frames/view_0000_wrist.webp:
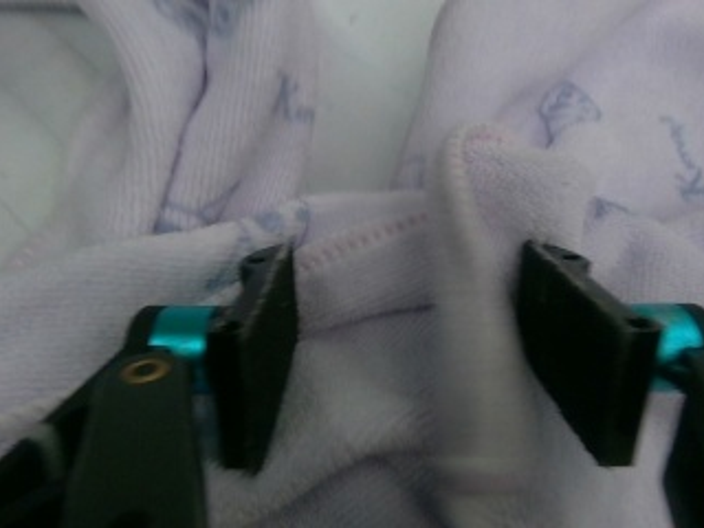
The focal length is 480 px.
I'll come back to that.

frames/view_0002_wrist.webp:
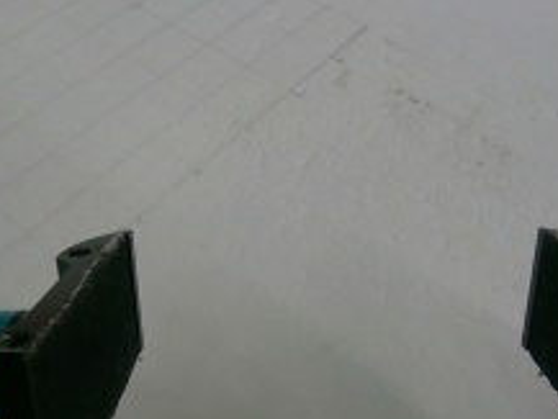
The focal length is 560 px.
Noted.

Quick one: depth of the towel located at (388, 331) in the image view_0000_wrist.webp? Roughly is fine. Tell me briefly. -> 11 centimeters, roughly.
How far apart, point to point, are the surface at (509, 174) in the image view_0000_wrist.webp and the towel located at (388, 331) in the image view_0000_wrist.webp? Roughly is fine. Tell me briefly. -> I get 4 centimeters.
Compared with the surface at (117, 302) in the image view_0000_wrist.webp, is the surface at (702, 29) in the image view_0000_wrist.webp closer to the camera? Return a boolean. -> false
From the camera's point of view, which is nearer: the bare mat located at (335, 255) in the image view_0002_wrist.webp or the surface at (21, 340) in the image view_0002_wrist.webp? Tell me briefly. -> Looks like the surface at (21, 340) in the image view_0002_wrist.webp.
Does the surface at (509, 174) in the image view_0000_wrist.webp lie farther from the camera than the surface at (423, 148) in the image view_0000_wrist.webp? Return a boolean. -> false
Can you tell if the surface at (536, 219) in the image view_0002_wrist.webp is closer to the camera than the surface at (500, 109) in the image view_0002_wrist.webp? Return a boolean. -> true
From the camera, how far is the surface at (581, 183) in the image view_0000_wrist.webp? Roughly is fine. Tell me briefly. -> It's 10 centimeters away.
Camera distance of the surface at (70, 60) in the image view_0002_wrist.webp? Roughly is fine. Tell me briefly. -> Maybe 20 centimeters.
